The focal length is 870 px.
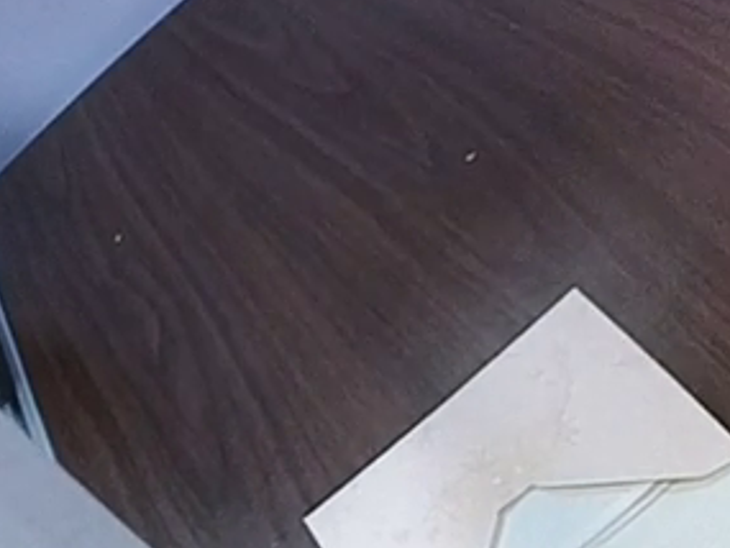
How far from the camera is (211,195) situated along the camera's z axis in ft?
1.766

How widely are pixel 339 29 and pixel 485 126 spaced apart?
0.525ft

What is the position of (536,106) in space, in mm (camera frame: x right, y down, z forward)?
(92, -91, 457)

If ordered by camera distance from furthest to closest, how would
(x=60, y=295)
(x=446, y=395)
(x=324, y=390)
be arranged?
(x=60, y=295) > (x=324, y=390) > (x=446, y=395)

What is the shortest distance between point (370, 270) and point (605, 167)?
130 millimetres

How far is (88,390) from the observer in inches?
19.53

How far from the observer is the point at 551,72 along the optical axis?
18.28 inches

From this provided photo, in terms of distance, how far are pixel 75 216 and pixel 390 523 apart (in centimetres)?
35.8

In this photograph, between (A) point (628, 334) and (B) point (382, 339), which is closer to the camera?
(A) point (628, 334)

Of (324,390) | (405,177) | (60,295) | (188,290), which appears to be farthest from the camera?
(60,295)

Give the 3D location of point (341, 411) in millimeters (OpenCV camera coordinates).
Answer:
(-11, 64, 406)

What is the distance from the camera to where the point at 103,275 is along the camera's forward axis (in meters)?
0.549

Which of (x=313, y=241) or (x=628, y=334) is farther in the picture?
(x=313, y=241)

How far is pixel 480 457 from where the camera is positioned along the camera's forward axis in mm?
358

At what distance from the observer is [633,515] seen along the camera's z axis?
31.4 centimetres

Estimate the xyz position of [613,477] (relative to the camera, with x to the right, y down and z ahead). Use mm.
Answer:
(98, 78, 326)

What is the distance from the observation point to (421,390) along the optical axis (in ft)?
1.291

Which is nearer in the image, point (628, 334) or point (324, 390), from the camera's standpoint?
point (628, 334)

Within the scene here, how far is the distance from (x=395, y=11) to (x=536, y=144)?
0.563ft

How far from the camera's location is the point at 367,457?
1.266ft

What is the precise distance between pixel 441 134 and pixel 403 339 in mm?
128

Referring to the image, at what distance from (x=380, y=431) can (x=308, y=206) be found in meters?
0.154

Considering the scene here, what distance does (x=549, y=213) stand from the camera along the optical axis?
0.414 m
